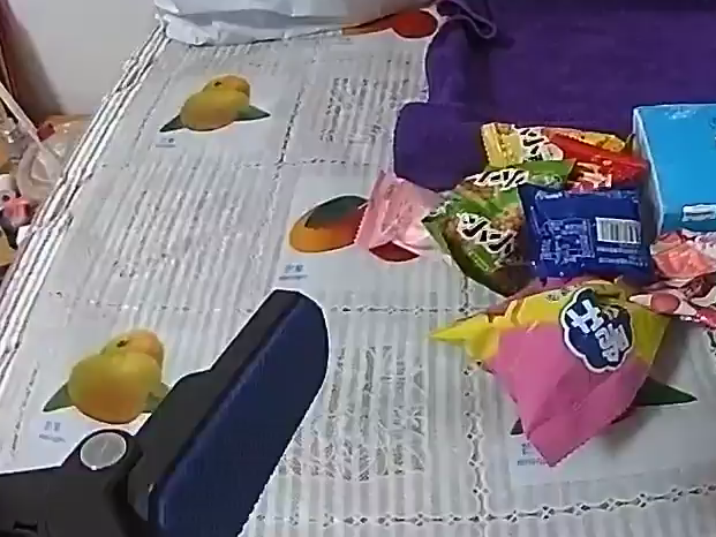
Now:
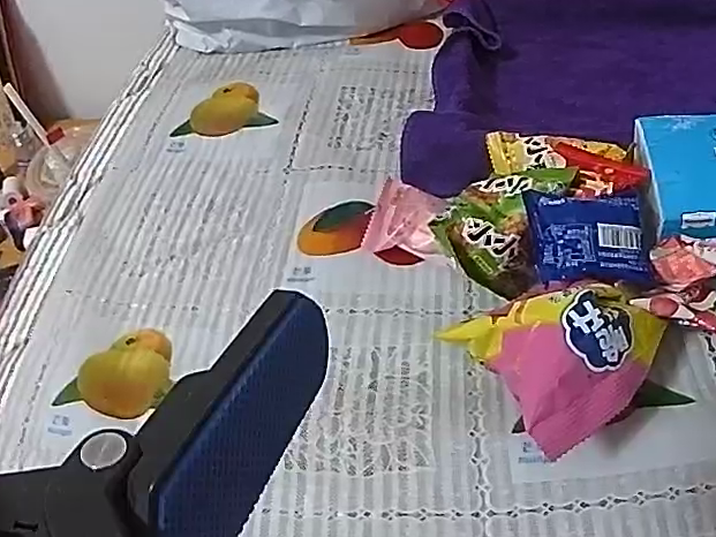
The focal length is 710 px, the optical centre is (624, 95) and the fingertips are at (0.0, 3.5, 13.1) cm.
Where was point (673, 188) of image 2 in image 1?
[673, 180]
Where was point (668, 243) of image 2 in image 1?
[668, 237]
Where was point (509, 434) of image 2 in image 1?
[507, 436]
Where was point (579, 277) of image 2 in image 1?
[577, 273]
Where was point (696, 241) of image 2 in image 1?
[698, 235]
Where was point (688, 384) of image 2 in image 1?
[691, 381]
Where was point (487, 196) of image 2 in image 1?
[482, 190]
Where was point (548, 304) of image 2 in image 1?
[545, 303]
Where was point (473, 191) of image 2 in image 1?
[467, 185]
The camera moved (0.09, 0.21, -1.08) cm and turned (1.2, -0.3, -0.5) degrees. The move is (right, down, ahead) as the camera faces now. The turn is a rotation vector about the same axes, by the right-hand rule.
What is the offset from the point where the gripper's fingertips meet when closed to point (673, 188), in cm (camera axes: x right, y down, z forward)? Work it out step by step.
Match in image 1: (673, 180)
Lens distortion: small
Corrected for the turn = (673, 180) rotated by (-1.2, 0.3, 0.5) degrees = (676, 196)
Parallax in y = 196 - 188 = 8 px, too small to triangulate
Depth ≈ 37.4 cm
Right of the camera = (x - centre x) · depth / focal length = (673 - 624) · 37.4 / 710 = 2.6 cm
Down from the camera = (y - centre y) · depth / focal length = (188 - 95) · 37.4 / 710 = 4.9 cm
From the fingertips = (right, down, depth) - fingertips = (2.6, 4.9, 37.4) - (0.0, 3.5, 13.1) = (2.6, 1.4, 24.3) cm
If I closed now, would that point be between the fingertips? no
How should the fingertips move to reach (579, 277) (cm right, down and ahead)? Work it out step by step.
Match in image 1: (577, 273)
Lens distortion: small
Corrected for the turn = (577, 273) rotated by (-1.2, 0.3, 0.5) degrees = (579, 288)
Parallax in y = 288 - 277 = 11 px
Pixels from centre = 288 - 95 = 193 px
Depth = (focal length · move down - pixels from centre · move ahead) / parallax = (710 · 0.21 - 193 · (-1.08)) / 11 = (149.1 - (-208.44)) / 11 = 357.54 / 11 = 32.5 cm
Right of the camera ≈ -2.1 cm
Down from the camera ≈ 8.5 cm
From the fingertips = (right, down, depth) - fingertips = (-2.1, 8.5, 32.5) - (0.0, 3.5, 13.1) = (-2.1, 5.0, 19.4) cm
If I closed now, would that point be between the fingertips? no
